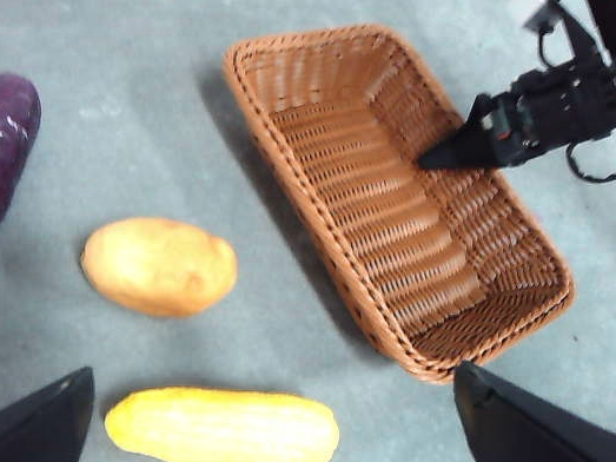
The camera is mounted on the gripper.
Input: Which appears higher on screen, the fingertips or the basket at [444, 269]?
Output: the basket at [444, 269]
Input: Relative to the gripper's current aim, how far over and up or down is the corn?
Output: left: 5.3cm and down: 10.9cm
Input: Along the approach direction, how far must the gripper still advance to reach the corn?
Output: 12.9cm
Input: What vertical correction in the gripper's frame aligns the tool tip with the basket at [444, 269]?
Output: down: 8.5cm
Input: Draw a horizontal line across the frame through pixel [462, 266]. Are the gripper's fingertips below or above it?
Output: below
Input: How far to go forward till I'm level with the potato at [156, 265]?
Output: 17.6cm
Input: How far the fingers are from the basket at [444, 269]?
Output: 35.6cm
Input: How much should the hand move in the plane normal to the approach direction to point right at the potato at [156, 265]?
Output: left: 7.0cm and down: 3.2cm
